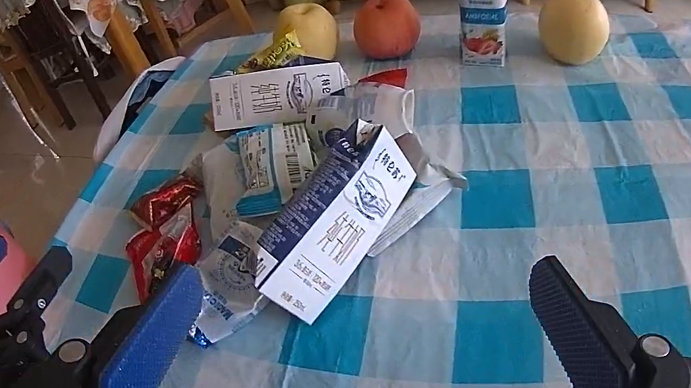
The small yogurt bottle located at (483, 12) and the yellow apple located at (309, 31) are 19 cm apart.
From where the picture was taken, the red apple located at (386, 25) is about 43 cm away.
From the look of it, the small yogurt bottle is 38 cm from the camera.
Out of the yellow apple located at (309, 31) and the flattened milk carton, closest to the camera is the flattened milk carton.
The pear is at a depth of 36 cm.
